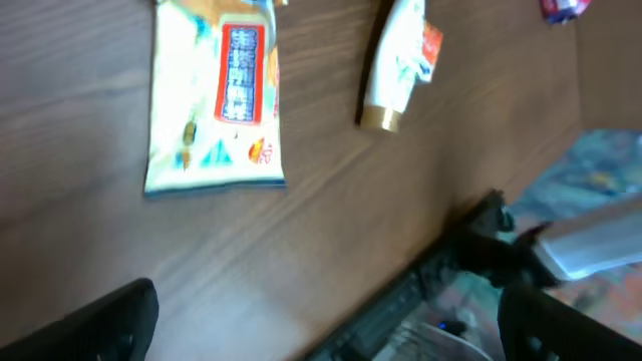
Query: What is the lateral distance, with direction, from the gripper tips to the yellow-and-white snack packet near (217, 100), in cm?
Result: From here, 9.4 centimeters to the left.
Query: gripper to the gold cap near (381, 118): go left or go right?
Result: Right, as far as I can tell.
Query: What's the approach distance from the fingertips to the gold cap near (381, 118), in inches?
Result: Approx. 12.4 inches.
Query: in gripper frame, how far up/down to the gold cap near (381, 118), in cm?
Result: The gripper should go 3.3 centimeters down.
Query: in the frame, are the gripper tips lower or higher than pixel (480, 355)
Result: In the frame, the gripper tips appear higher than pixel (480, 355).
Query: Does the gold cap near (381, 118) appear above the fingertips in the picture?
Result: Yes.
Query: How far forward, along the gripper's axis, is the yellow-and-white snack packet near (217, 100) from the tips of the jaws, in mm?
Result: That'd be 222 millimeters.
